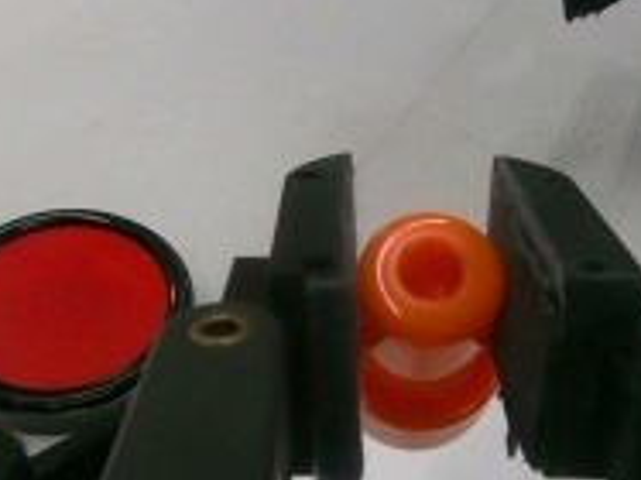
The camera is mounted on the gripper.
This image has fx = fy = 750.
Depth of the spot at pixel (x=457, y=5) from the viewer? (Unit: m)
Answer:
0.355 m
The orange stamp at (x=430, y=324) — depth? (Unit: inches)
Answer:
3.9 in
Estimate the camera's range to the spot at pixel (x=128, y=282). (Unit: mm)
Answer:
213 mm
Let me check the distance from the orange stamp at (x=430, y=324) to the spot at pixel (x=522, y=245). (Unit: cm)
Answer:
1.6 cm
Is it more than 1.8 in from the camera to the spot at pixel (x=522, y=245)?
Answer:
yes
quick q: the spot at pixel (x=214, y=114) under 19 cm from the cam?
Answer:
no
